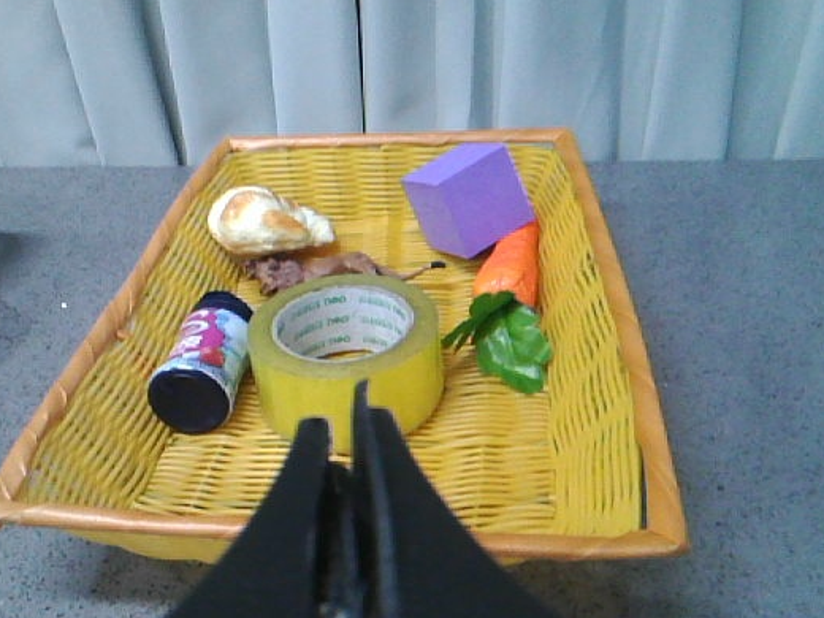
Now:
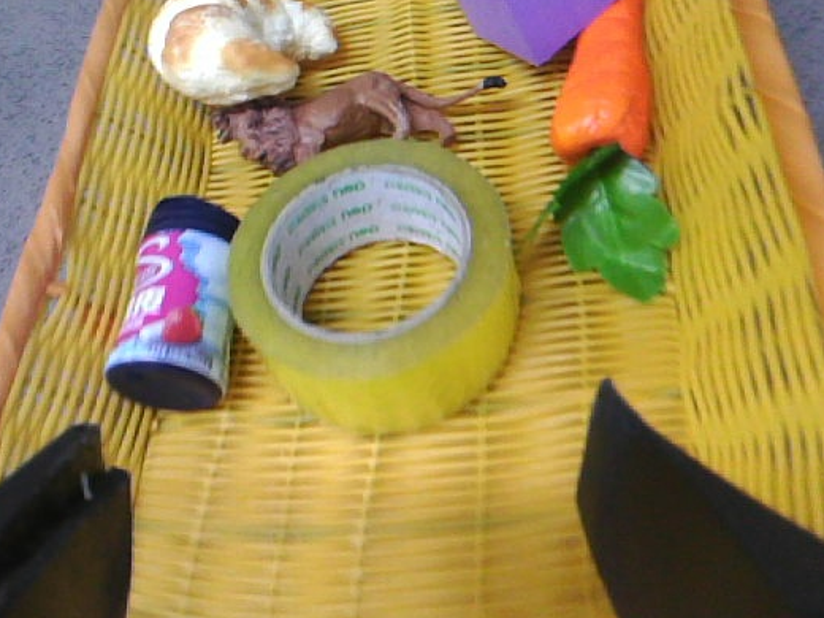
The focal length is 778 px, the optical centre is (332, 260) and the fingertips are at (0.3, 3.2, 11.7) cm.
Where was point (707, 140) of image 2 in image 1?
[569, 295]
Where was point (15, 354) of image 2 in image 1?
[92, 358]
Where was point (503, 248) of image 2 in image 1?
[434, 326]
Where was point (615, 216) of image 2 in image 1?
[511, 342]
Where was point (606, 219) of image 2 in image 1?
[505, 345]
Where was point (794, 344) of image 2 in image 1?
[609, 385]
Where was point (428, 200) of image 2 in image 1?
[387, 310]
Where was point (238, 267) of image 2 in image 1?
[256, 325]
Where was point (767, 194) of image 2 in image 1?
[599, 312]
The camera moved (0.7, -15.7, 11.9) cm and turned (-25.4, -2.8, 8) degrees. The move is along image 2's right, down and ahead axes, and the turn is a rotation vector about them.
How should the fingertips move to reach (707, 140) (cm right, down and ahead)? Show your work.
Match in image 1: (569, 295)
Lens distortion: small
With the camera's turn undone = (569, 295) rotated by (25.4, 2.8, -8) degrees = (613, -111)
Parallax in y = -111 - 140 = -251 px
Pixels from centre = -111 - 260 = -371 px
Depth = (focal length * move down - pixels from centre * move ahead) / parallax = (778 * (-15.7) - (-371) * 11.9) / (-251) = (-12214.6 - (-4414.9)) / (-251) = -7799.7 / (-251) = 31.1 cm
Right of the camera: about 14.8 cm
Down from the camera: about -4.7 cm
From the fingertips = (right, down, depth) - fingertips = (14.8, -4.7, 31.1) - (0.3, 3.2, 11.7) = (14.5, -7.9, 19.4) cm
If I closed now, would that point be between the fingertips? no
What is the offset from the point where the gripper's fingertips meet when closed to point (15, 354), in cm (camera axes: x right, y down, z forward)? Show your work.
Match in image 1: (92, 358)
Lens distortion: small
With the camera's turn undone = (92, 358) rotated by (25.4, 2.8, -8) degrees = (117, 38)
Parallax in y = 38 - 354 = -316 px
Pixels from centre = 38 - 260 = -222 px
Depth = (focal length * move down - pixels from centre * move ahead) / parallax = (778 * (-15.7) - (-222) * 11.9) / (-316) = (-12214.6 - (-2641.8)) / (-316) = -9572.8 / (-316) = 30.3 cm
Right of the camera = (x - centre x) * depth / focal length = (15 - 332) * 30.3 / 778 = -12.3 cm
Down from the camera = (y - centre y) * depth / focal length = (354 - 260) * 30.3 / 778 = 3.7 cm
From the fingertips = (right, down, depth) - fingertips = (-12.3, 3.7, 30.3) - (0.3, 3.2, 11.7) = (-12.6, 0.5, 18.6) cm
If I closed now, would that point be between the fingertips? no
